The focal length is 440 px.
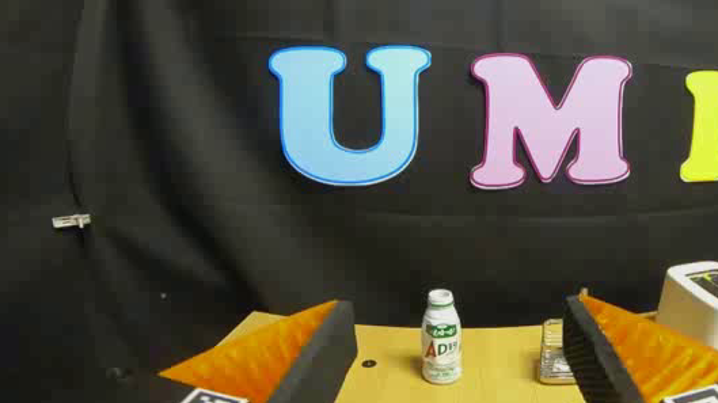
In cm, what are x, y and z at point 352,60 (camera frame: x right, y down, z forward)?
(-2.0, -32.3, 84.4)

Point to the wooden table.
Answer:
(501, 388)

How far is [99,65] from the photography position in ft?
2.87

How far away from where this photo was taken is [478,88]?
818mm

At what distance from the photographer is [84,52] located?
856mm

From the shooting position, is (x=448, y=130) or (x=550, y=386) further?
(x=448, y=130)

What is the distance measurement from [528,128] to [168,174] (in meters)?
0.80

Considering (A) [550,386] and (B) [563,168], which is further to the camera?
(B) [563,168]

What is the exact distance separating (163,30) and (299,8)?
33.5 centimetres

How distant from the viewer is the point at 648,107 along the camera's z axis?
2.497ft

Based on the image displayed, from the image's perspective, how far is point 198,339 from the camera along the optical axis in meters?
1.01

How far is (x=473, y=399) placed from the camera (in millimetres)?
619

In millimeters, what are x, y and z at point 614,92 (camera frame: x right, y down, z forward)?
(531, -241, 767)

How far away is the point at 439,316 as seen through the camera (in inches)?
24.95

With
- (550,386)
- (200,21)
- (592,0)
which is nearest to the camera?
(550,386)

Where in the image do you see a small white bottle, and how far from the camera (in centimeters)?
(441, 337), 63.3 centimeters

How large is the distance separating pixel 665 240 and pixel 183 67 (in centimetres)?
117.4

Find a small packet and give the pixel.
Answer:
[553, 352]

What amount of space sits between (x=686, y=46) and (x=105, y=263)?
153.4 cm

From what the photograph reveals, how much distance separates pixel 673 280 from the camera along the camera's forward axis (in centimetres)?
58.7
